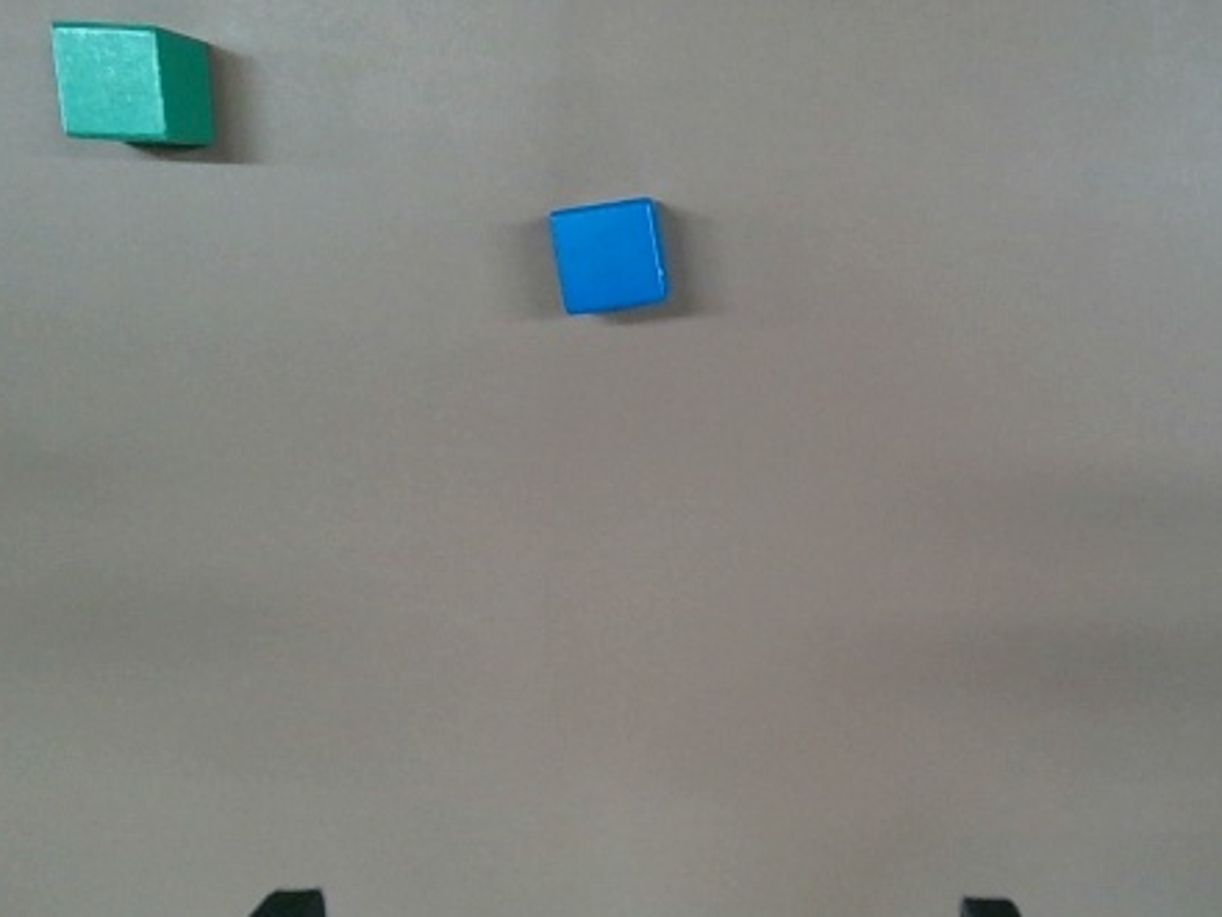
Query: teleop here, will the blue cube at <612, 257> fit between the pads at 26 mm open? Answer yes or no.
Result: No
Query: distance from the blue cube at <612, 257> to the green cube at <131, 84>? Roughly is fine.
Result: About 233 mm.
